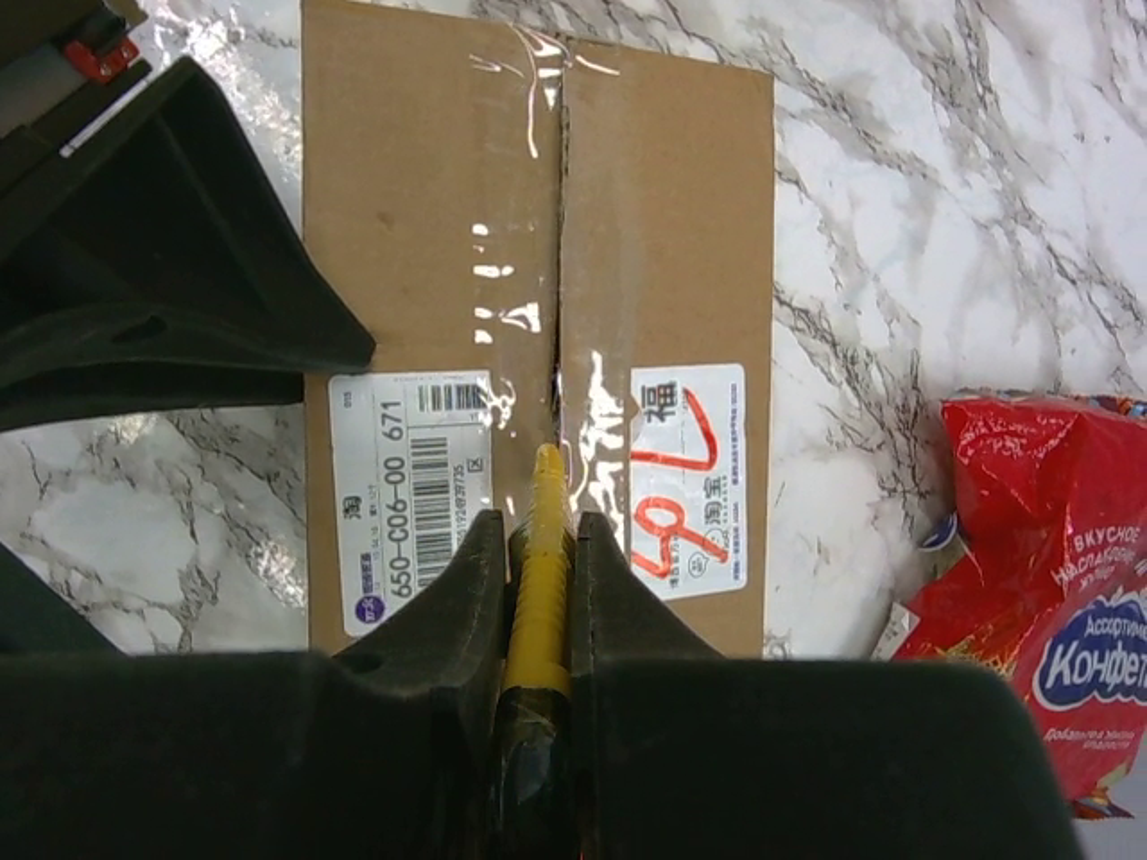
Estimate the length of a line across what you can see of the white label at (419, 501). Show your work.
Actual span: about 4.3 cm
Endpoints: (337, 506), (491, 497)
Span in pixels = sqrt((491 - 337)^2 + (506 - 497)^2) = 154 px
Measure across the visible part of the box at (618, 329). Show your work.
Actual span: about 12.8 cm
Endpoints: (365, 324), (770, 332)
Span in pixels = sqrt((770 - 365)^2 + (332 - 324)^2) = 405 px
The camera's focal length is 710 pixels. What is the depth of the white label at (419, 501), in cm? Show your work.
Depth = focal length * actual span / span in pixels = 710 * 4.3 / 154 = 19.8 cm
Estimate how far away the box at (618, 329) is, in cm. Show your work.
Depth = focal length * actual span / span in pixels = 710 * 12.8 / 405 = 22.4 cm
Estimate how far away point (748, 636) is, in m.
0.240
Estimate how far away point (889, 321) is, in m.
0.360
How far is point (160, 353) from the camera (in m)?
0.134
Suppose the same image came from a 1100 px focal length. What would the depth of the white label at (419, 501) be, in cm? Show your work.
Depth = focal length * actual span / span in pixels = 1100 * 4.3 / 154 = 30.7 cm
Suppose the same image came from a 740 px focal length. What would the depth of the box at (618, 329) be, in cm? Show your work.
Depth = focal length * actual span / span in pixels = 740 * 12.8 / 405 = 23.4 cm
